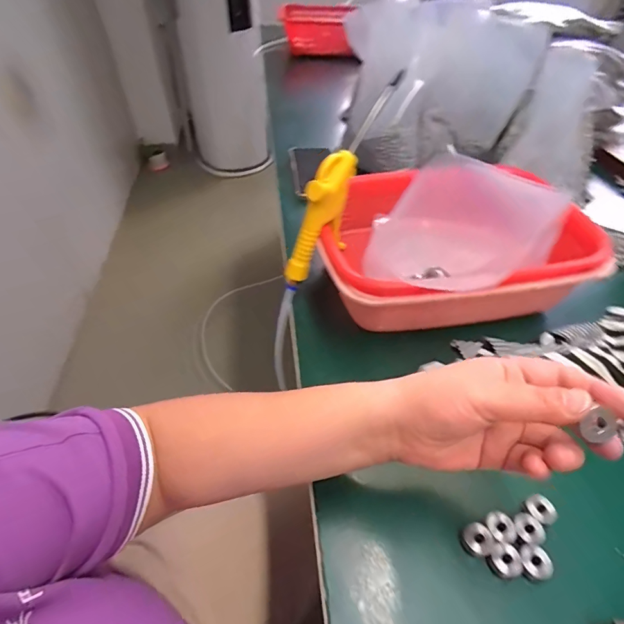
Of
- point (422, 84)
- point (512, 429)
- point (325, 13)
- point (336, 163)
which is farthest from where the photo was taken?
point (325, 13)

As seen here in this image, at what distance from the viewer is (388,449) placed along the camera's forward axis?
0.830ft

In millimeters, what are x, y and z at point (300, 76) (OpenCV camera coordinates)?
(-35, -740, 1257)

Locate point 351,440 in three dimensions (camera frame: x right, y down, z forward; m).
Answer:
(0.025, 0.083, 0.258)

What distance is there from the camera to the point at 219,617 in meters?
0.459

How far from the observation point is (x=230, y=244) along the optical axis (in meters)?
1.622

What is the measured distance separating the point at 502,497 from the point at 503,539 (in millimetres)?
34

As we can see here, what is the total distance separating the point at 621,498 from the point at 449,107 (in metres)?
0.570

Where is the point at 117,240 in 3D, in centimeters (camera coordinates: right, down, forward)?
(-78.3, -28.8, 160.9)

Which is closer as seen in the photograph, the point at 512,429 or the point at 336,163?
the point at 512,429

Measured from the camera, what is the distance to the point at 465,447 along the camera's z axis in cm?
24.6

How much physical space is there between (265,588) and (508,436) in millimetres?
385

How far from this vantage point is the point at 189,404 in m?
0.311

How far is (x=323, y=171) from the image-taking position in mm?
379

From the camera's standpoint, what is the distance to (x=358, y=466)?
270mm

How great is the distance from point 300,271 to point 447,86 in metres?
0.420

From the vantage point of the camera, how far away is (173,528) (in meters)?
0.480

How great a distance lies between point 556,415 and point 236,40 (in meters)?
2.143

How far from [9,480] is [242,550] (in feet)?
1.173

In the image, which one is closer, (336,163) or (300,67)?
(336,163)

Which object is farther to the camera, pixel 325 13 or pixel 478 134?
pixel 325 13

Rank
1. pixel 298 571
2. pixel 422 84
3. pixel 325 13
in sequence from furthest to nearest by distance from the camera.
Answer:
1. pixel 325 13
2. pixel 422 84
3. pixel 298 571

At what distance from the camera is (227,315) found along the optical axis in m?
1.365
